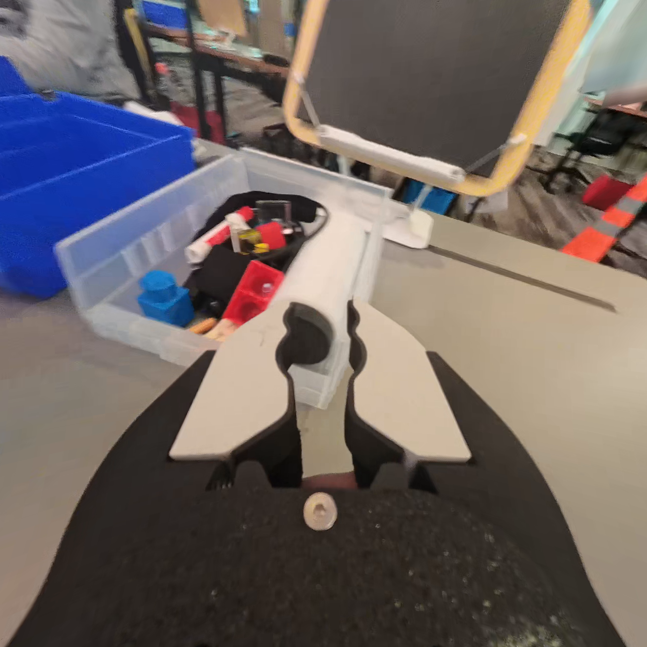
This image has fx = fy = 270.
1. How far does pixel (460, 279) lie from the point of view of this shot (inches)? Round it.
17 in or so.
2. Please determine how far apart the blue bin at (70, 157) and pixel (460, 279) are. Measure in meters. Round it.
0.64 m or so.
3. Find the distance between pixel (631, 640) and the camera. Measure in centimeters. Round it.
That's 18 cm.
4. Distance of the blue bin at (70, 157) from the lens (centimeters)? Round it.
Around 42 cm.
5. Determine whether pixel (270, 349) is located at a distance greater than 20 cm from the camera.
No.
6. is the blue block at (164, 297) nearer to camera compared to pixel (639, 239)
Yes.
